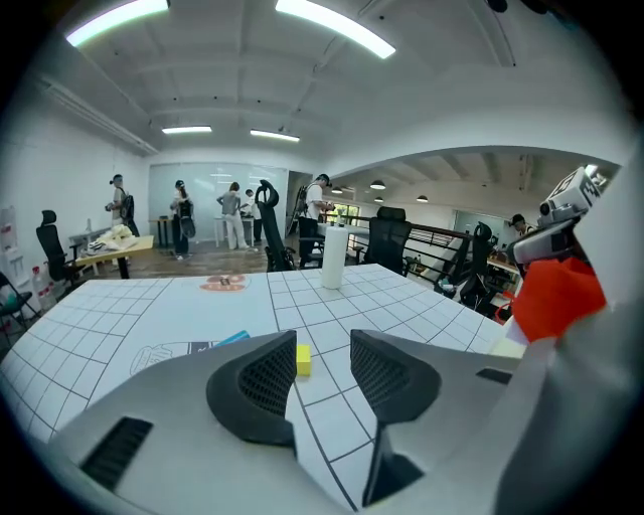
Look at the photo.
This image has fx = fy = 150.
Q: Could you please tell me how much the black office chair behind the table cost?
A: I can't tell its price from the photo.
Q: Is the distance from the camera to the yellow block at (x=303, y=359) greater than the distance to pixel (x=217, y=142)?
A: No.
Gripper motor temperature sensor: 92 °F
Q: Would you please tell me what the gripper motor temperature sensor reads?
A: The gripper motor temperature sensor reads 92 °F.
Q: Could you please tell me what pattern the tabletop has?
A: A white grid of dark lines
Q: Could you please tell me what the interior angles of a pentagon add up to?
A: 540 degrees
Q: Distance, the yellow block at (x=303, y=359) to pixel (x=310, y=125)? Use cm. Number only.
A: 528
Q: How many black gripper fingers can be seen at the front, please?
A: There are two black gripper fingers.
